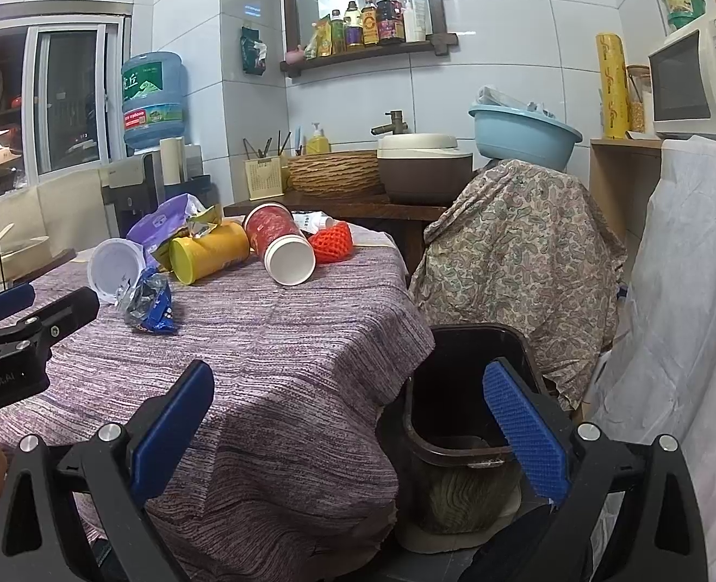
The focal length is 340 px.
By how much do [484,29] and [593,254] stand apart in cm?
90.5

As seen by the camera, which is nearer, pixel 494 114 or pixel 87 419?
pixel 87 419

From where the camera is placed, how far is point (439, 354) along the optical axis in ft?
2.029

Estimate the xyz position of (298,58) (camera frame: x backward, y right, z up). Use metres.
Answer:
(-1.138, -0.247, 0.968)

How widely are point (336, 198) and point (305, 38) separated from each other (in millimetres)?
878

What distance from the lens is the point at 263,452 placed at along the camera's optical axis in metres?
0.248

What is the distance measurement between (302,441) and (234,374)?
0.081 m

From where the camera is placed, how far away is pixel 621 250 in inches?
28.94

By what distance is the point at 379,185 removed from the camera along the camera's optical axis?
1014 mm

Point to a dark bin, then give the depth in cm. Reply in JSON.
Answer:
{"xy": [467, 404], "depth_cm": 65.6}

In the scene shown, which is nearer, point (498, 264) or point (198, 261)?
point (198, 261)

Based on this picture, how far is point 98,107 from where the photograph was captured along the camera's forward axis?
933 millimetres

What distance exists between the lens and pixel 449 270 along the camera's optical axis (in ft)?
2.811

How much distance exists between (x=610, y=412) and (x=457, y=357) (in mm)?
345

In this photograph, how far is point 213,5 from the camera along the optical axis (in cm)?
84.4

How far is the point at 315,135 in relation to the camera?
1296 mm

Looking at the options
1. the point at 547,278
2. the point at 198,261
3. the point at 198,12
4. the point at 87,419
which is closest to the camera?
the point at 87,419

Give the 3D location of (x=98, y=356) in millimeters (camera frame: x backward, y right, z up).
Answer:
(-274, -276, -77)

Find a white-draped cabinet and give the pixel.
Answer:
[707, 328]
